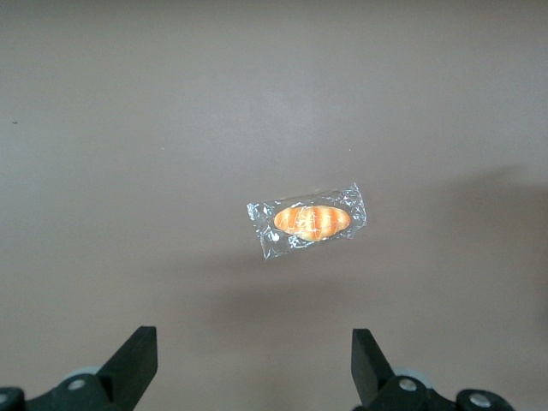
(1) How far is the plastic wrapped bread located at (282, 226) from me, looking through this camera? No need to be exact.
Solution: 23 inches
